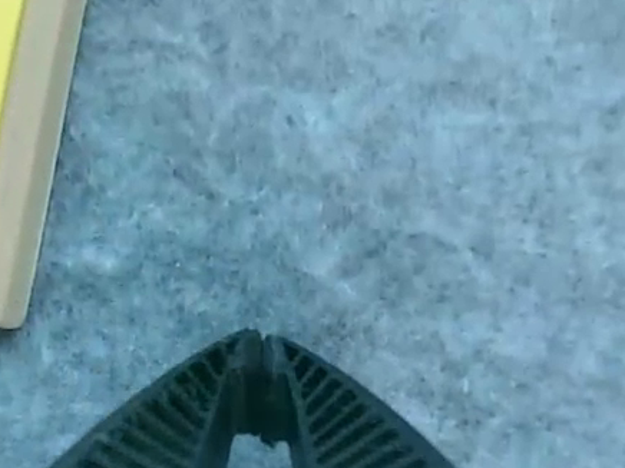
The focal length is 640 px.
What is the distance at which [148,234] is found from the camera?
14.3 cm

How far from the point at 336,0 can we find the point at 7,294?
9.5cm

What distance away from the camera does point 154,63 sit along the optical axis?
14.8cm

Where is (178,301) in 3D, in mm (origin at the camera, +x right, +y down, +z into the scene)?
(-29, 15, 140)

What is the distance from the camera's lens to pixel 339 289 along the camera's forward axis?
13.6 cm

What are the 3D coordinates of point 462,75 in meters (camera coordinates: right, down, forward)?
(0.032, -0.034, 0.138)

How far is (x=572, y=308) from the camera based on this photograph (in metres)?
0.130

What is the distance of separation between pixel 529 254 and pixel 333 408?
0.181ft

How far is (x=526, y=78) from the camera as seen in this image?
13.7 centimetres

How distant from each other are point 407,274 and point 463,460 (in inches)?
1.50

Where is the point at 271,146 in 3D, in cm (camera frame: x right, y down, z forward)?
(-0.9, -1.9, 14.2)

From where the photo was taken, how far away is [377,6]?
143mm

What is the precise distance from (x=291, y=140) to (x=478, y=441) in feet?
0.239

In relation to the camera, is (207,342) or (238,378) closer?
(238,378)

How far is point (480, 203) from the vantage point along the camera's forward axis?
0.441 ft

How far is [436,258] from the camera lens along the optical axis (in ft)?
0.440

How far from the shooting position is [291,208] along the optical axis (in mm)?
139

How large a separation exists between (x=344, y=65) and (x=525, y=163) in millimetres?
44

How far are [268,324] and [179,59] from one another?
64 mm
